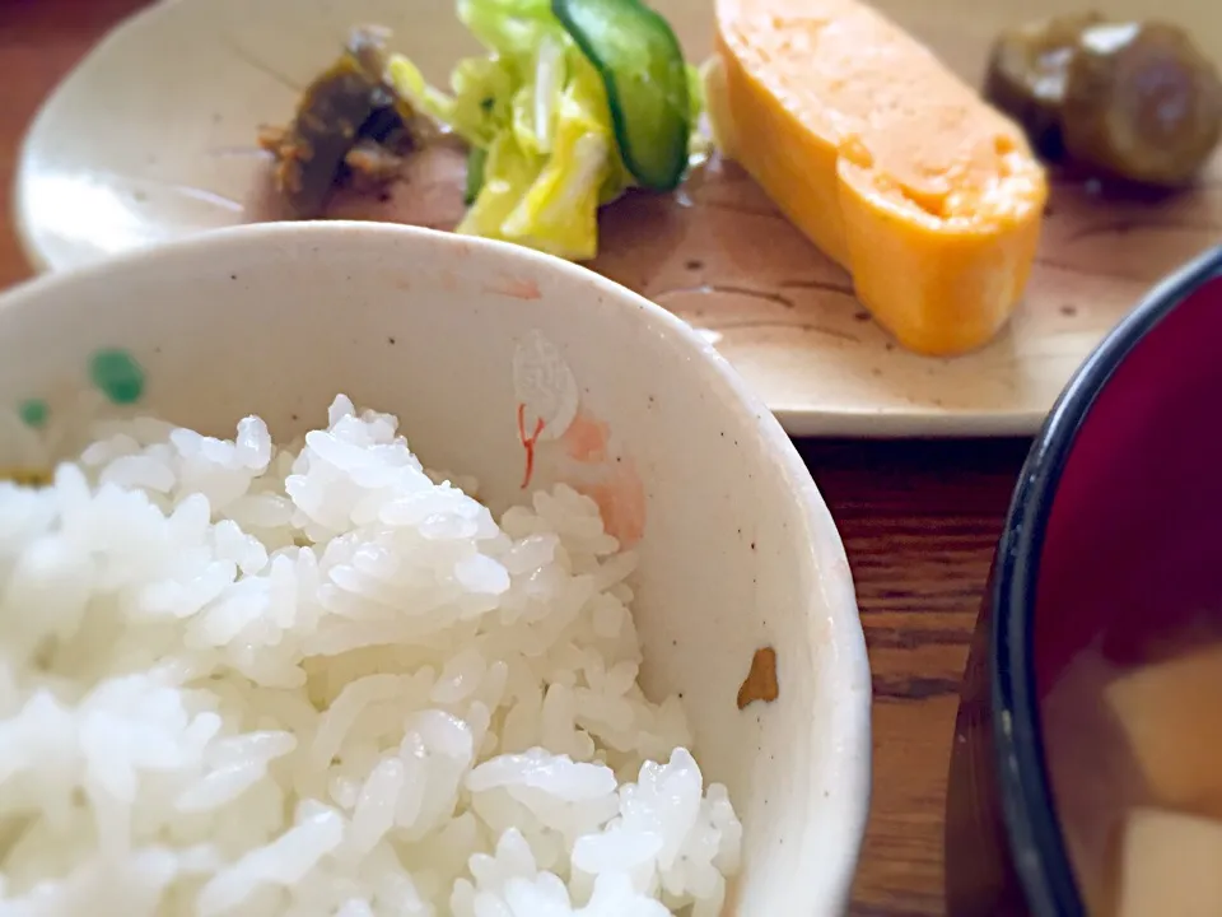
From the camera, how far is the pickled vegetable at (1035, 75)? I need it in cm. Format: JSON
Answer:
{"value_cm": 30.6}
